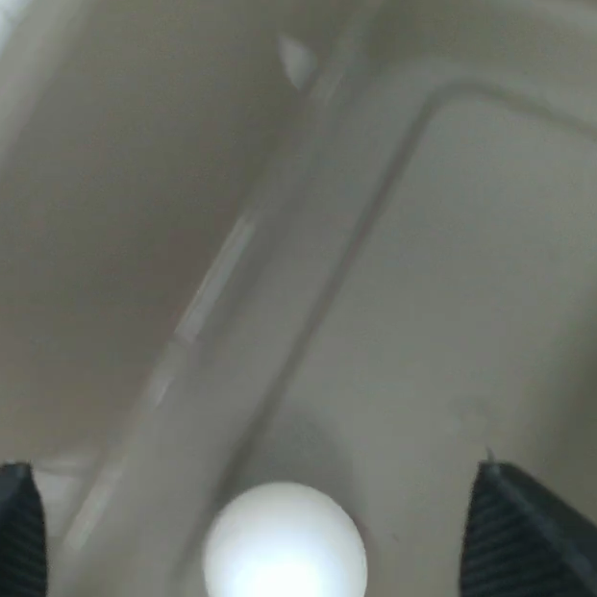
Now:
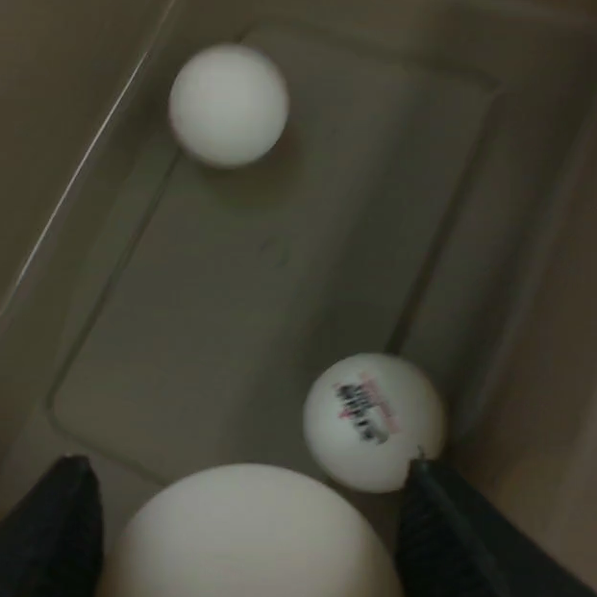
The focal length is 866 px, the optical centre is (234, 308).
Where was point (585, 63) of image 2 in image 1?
out of view
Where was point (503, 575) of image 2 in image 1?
on the gripper
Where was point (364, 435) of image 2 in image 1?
out of view
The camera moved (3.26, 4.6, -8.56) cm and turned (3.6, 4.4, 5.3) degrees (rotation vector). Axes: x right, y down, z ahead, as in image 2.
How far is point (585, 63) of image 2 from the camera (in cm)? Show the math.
In image 1: out of view, so can't triangulate
Depth ≈ 33.2 cm
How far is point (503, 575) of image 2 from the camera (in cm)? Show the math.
In image 1: it moves with the camera, so can't triangulate
Depth ≈ 8.6 cm
